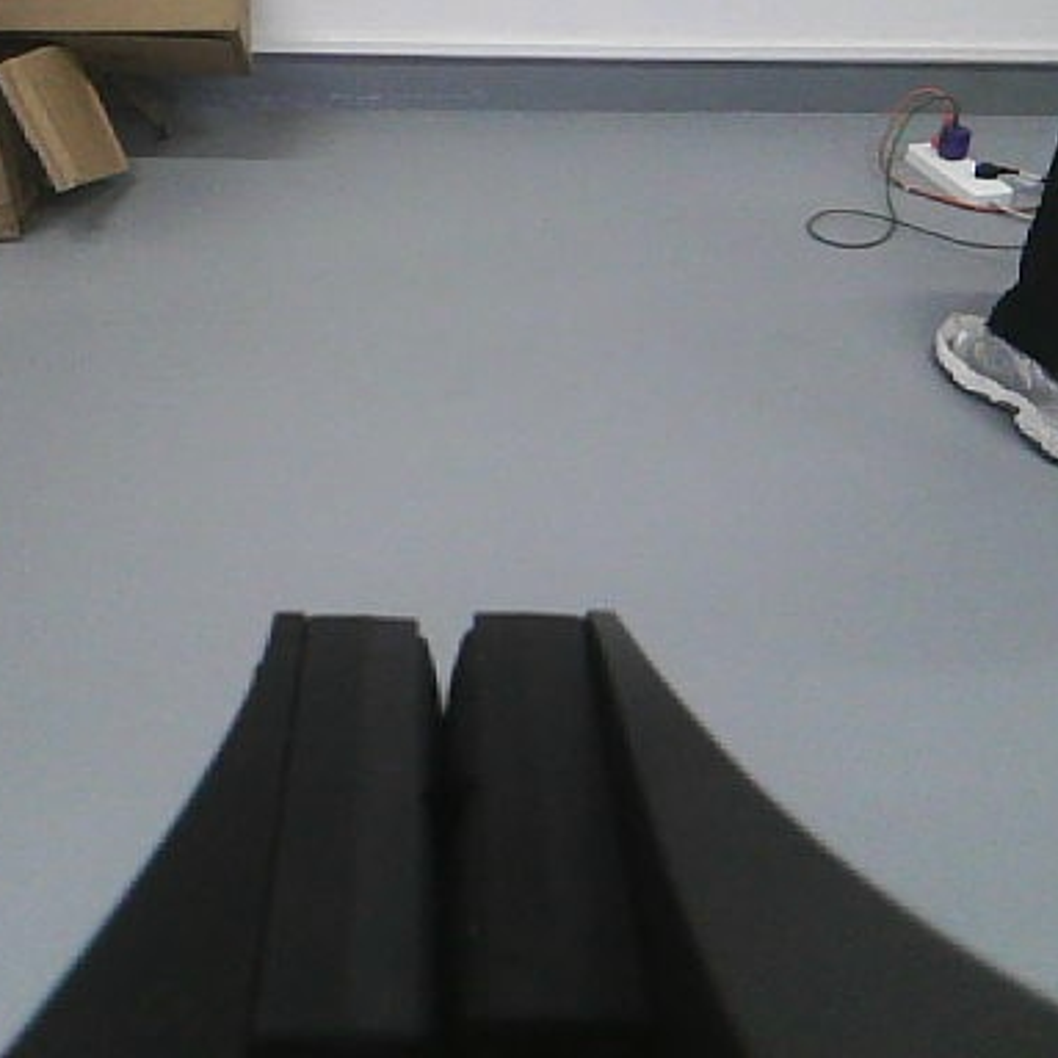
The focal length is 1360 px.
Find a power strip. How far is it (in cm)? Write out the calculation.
Pixel: (951, 175)
Endpoints: (907, 159), (1011, 196)
Apparent size = sqrt((1011 - 907)**2 + (196 - 159)**2) = 110 px
True size ~ 18.7 cm
Depth = focal length * true size / apparent size = 1360 * 18.7 / 110 = 231.2 cm
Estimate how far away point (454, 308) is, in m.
1.998
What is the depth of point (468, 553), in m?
1.532
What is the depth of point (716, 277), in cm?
209.6
